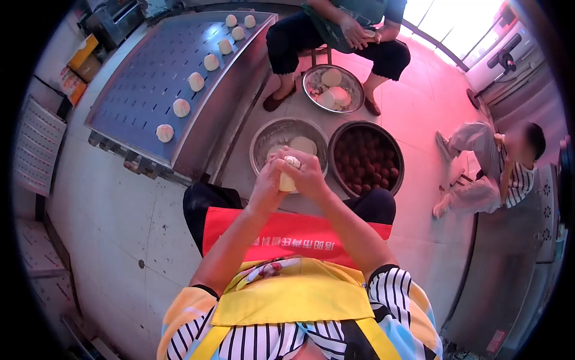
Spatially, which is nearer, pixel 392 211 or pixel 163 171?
pixel 392 211

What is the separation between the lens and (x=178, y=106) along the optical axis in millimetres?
544

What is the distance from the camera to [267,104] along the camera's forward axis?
3.127 ft

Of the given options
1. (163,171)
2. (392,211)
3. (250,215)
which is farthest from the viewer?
(163,171)

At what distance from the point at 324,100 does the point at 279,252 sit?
86.4 centimetres

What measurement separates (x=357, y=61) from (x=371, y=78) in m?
0.32

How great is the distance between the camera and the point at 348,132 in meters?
0.92

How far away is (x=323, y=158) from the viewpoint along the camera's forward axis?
0.88m

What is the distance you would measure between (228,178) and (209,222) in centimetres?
47.9

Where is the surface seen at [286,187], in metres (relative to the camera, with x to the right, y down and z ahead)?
(-0.013, 0.010, 0.361)

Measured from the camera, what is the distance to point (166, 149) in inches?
21.56

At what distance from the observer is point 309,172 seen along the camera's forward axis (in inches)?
13.13

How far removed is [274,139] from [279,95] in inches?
9.83

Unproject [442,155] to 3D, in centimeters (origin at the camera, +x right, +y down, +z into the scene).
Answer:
(122.2, -21.2, 112.4)

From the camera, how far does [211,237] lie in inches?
16.62

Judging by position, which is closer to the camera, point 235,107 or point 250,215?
point 250,215

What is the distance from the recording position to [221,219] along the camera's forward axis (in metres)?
0.44

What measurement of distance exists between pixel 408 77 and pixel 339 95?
0.94 meters

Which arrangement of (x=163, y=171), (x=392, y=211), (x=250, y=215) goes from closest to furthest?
(x=250, y=215), (x=392, y=211), (x=163, y=171)

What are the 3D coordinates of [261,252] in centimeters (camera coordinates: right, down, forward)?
(-9.0, 20.1, 49.5)

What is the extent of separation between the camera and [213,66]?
0.61 meters

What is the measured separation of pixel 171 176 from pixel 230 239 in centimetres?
56.5
